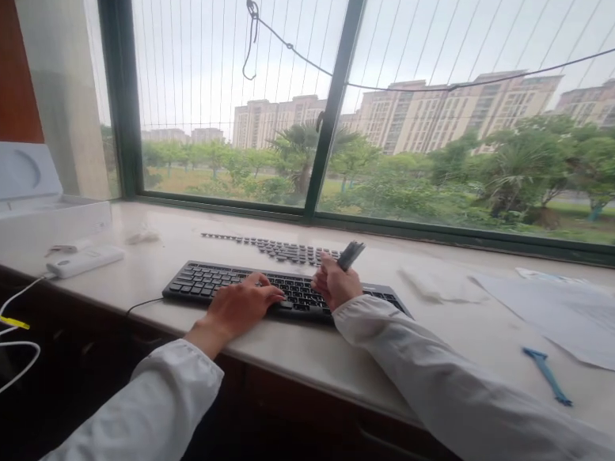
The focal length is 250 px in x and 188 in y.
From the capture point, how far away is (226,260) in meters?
0.601

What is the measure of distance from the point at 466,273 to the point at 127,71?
1.519m

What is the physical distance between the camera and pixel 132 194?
41.52 inches

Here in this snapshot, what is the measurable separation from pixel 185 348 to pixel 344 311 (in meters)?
0.219

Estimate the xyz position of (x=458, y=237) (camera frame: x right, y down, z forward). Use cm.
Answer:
(47.8, 2.7, 102.7)

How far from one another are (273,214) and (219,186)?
5691 mm

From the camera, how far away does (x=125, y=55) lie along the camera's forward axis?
799mm

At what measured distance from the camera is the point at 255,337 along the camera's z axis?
0.362 m

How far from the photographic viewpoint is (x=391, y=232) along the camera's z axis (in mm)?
1045

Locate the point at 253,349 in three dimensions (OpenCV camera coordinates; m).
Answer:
(-0.073, 0.215, 0.338)

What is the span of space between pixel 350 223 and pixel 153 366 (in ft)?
2.933

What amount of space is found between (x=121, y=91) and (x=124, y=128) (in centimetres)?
19.3

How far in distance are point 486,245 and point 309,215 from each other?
1.796ft

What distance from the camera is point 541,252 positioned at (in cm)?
101.4

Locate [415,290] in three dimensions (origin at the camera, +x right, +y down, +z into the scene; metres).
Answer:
(0.209, 0.164, 0.616)

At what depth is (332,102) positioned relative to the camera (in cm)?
84.7

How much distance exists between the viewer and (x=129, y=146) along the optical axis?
38.22 inches

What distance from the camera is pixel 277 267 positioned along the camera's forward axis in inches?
24.25
